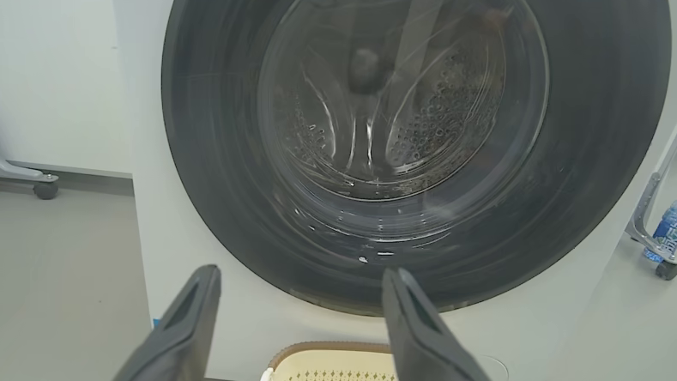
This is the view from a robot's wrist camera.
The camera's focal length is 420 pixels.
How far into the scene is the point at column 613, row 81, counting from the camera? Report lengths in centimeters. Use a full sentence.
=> The z-distance from the camera to the point at column 613, row 81 is 40.7 centimeters.
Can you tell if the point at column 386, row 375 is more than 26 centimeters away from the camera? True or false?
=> true
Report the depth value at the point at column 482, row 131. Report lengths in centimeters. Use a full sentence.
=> The point at column 482, row 131 appears at a camera distance of 49.8 centimeters.
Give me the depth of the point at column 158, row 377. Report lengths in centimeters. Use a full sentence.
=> Looking through the camera, the point at column 158, row 377 is about 7.3 centimeters away.
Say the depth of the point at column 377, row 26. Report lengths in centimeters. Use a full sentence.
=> Looking through the camera, the point at column 377, row 26 is about 44.8 centimeters away.
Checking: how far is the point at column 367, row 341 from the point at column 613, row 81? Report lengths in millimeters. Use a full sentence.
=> The 3D distance between the point at column 367, row 341 and the point at column 613, row 81 comes to 410 millimeters.
